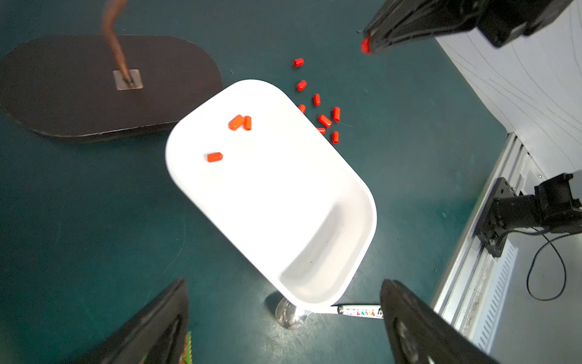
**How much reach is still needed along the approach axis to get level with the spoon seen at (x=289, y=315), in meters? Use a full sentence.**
The forward offset of the spoon seen at (x=289, y=315) from the gripper's fingertips along the gripper's pointing direction is 0.081 meters.

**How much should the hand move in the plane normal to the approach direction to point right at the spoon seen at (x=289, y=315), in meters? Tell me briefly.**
Move the gripper 0.002 meters right and 0.152 meters down.

